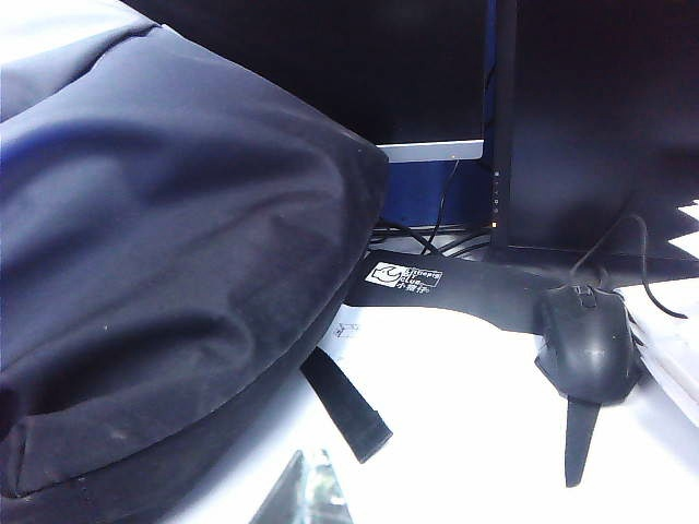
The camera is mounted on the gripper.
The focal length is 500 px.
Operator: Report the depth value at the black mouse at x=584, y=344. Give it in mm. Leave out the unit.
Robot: 355
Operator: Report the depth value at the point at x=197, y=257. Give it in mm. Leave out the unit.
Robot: 265
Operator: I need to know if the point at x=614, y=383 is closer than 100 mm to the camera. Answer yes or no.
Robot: no
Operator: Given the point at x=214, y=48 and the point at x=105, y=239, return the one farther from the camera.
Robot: point at x=214, y=48
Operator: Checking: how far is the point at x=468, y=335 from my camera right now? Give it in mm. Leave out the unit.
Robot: 402
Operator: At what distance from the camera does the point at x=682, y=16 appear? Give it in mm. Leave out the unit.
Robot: 351
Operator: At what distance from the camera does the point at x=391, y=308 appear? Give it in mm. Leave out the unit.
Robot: 451
